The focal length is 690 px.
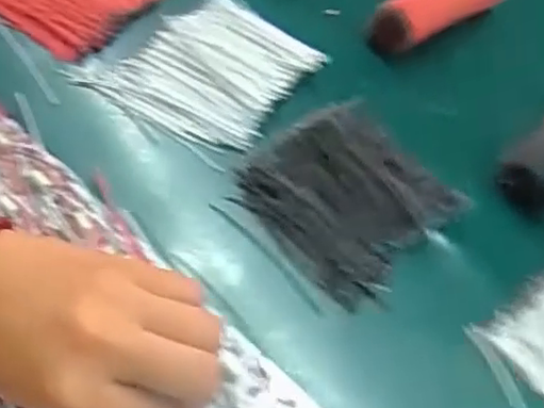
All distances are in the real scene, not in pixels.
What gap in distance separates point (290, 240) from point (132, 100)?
12.5 cm

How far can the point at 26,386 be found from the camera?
0.255 metres

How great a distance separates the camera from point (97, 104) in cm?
39.9

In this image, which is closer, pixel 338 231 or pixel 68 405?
pixel 68 405

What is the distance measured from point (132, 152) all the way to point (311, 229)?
0.357 ft

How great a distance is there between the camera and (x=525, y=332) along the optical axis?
1.194 feet

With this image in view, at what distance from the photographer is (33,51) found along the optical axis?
41.2 cm

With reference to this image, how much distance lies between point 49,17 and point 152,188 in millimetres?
138

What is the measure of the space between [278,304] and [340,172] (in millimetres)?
81

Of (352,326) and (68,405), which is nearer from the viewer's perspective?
(68,405)

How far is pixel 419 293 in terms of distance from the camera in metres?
0.378

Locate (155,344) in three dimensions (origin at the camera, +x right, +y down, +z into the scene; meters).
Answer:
(-0.045, 0.054, 0.266)

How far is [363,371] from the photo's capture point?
39.8cm

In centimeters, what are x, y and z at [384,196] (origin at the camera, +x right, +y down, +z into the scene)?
(5.8, -0.5, 38.4)

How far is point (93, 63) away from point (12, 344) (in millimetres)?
213

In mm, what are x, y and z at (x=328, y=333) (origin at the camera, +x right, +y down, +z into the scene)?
(29, 71, 399)

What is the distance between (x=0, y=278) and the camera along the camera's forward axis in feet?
0.894

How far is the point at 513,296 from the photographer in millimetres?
375

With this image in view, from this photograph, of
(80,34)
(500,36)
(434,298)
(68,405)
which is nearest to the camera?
(68,405)

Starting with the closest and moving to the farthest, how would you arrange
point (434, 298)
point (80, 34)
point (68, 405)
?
point (68, 405), point (434, 298), point (80, 34)

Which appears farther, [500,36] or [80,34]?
[500,36]

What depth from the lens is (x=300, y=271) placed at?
374 mm

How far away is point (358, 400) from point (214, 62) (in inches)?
8.21
